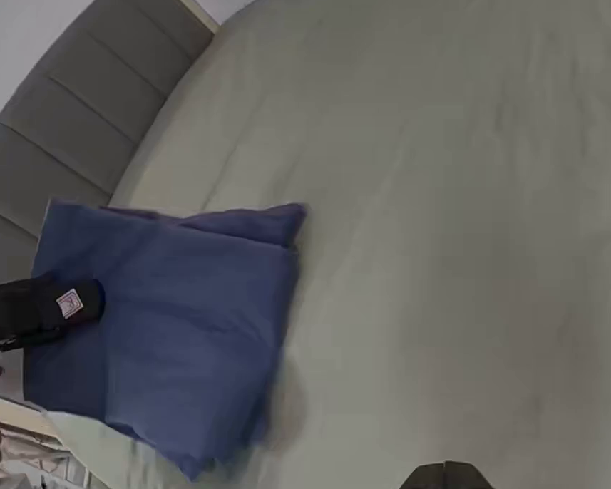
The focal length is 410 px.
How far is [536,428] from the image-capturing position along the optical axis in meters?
0.15

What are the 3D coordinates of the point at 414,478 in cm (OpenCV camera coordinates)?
(2.4, 5.9, 8.7)

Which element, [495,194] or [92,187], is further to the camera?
[92,187]

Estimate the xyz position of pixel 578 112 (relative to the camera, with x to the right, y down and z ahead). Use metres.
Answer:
(0.167, -0.092, 0.211)

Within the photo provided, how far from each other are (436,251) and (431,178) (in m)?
0.06

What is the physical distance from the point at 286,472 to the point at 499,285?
0.18 m

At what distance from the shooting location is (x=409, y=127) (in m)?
0.31

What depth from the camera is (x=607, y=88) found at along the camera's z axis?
20.5 cm

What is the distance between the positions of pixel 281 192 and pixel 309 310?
0.14 metres

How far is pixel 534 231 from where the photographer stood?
19.5 cm

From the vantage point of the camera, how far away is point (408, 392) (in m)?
0.20

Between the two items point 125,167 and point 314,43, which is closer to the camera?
point 314,43

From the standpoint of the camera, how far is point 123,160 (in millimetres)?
979

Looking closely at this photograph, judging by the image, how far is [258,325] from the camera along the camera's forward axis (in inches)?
11.56

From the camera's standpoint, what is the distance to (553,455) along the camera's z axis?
5.34 inches

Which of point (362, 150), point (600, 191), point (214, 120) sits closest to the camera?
point (600, 191)

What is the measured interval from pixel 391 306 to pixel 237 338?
0.12 metres

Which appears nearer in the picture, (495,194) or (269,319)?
(495,194)

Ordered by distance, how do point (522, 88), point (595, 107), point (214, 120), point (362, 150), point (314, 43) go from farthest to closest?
point (214, 120) → point (314, 43) → point (362, 150) → point (522, 88) → point (595, 107)

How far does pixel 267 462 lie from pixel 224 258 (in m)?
0.15

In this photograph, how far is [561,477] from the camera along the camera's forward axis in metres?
0.13

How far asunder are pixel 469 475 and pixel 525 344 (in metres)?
0.11

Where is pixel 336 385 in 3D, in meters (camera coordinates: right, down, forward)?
(0.016, 0.085, 0.236)
